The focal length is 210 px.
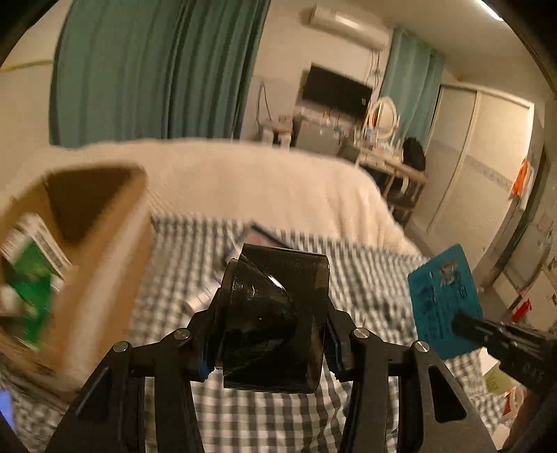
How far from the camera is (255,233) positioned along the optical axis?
31.6 cm

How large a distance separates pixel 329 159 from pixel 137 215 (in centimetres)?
59.7

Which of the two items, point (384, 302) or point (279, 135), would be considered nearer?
point (384, 302)

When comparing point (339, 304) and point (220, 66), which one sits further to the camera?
point (220, 66)

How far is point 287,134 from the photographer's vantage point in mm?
1667

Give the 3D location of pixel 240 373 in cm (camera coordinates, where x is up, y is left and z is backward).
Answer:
(-5.7, 1.4, -7.6)

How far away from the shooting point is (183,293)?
26.6cm

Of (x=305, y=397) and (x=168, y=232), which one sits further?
(x=168, y=232)

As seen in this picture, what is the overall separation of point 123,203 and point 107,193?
0.092 metres

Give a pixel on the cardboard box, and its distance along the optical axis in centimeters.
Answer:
(101, 244), 15.1 centimeters

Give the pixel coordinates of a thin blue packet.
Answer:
(444, 300)

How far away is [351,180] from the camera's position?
59.1 centimetres

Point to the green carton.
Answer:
(31, 272)

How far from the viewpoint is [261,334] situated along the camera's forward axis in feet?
0.266

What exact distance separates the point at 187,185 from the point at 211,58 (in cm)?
189.9

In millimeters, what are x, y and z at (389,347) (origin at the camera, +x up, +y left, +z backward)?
(-44, -46, -68)

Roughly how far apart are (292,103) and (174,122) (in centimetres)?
117.3

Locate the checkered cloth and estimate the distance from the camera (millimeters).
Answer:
(366, 279), 352 millimeters

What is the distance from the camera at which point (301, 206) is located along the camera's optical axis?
48.9 centimetres

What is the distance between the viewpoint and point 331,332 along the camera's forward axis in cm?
8.0

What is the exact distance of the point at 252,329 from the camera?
82 millimetres
